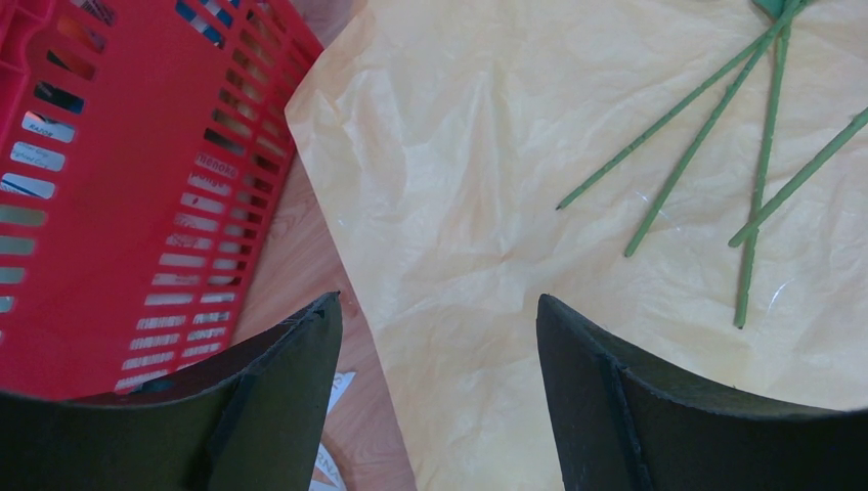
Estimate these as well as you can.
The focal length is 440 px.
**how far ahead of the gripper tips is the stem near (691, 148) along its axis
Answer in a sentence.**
The fingertips would draw level with the stem near (691, 148) after a forward move of 16.1 centimetres.

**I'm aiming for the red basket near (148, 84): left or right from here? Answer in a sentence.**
Horizontally, the red basket near (148, 84) is offset from the gripper to the left.

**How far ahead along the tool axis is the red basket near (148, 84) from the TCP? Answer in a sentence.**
In the gripper's forward direction, the gap from the tips to the red basket near (148, 84) measures 15.4 centimetres.

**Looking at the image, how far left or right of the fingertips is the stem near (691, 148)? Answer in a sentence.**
The lateral offset of the stem near (691, 148) from the gripper fingertips is 17.0 centimetres right.

